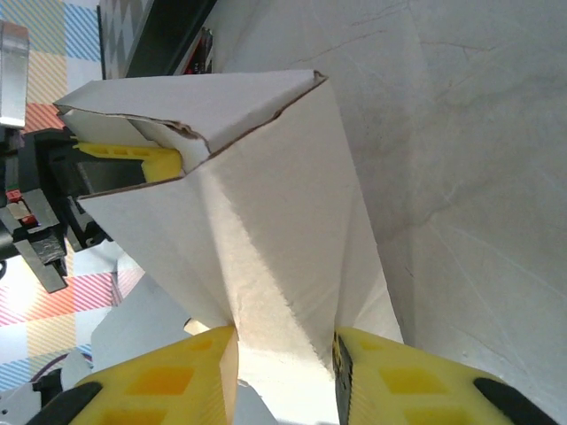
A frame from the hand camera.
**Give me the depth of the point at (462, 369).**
Roughly 6.6 centimetres.

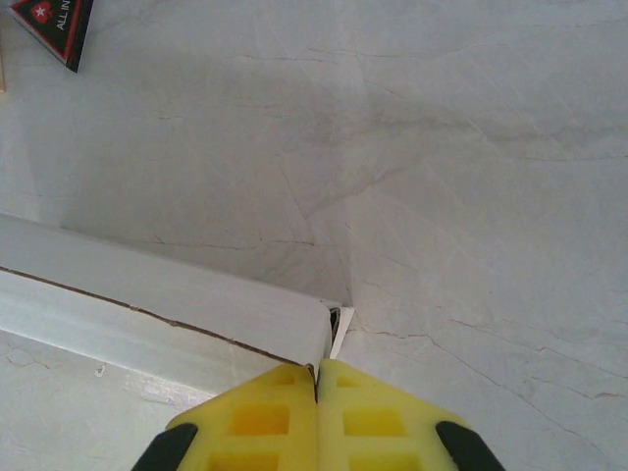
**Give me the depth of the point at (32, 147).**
Roughly 26.2 centimetres.

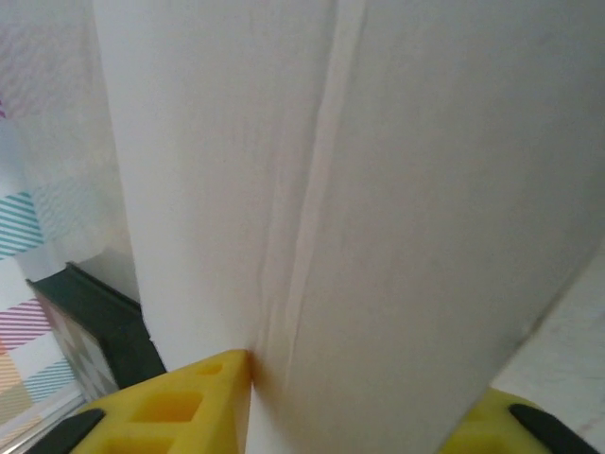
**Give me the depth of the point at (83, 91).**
Roughly 22.9 centimetres.

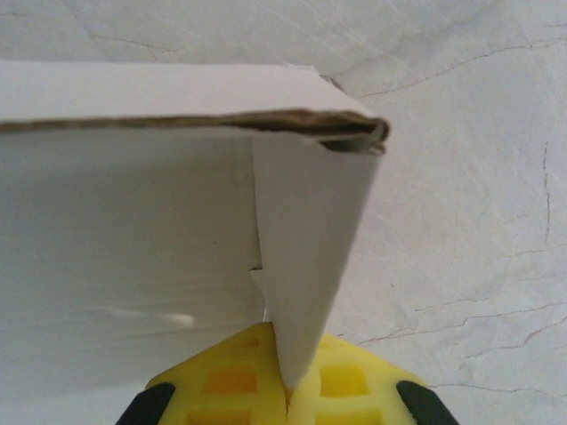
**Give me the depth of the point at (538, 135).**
Roughly 15.6 centimetres.

